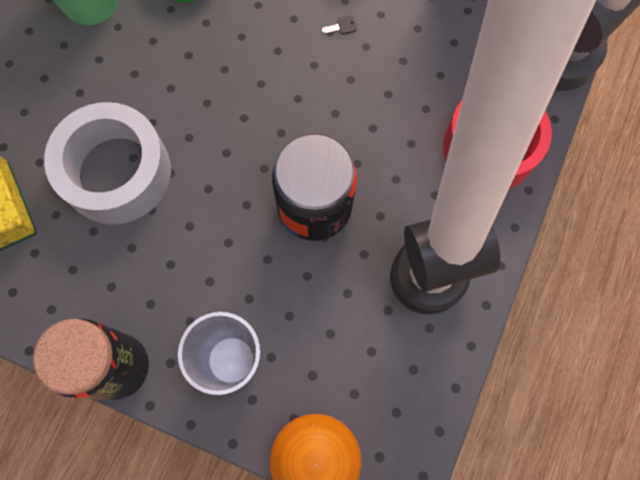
(1) From the camera, how far is the cup at (x=218, y=353) (centimetres)? Round it.
Solution: 62
(2) Which of the jar at (x=314, y=186) or the spot at pixel (x=498, y=91) is the shorter distance from the camera?
Solution: spot at pixel (x=498, y=91)
(3) Could you tell me how far apart the jar at (x=314, y=186) and the cup at (x=218, y=353) really are (centimetres)? Round it.
Solution: 19
(4) is the key at (x=343, y=26) closer than 150 centimetres to the camera
Solution: yep
(5) Judging from the image, how far is the key at (x=343, y=26) from the spot at pixel (x=459, y=376) (centimetres)? Round it.
Solution: 39
(6) Looking at this photo, what's the depth of the spot at pixel (x=87, y=410) (centimetres)? Round it.
Solution: 138
(7) Is the spot at pixel (x=459, y=376) nearer than 87 centimetres to the camera or not?
Solution: yep
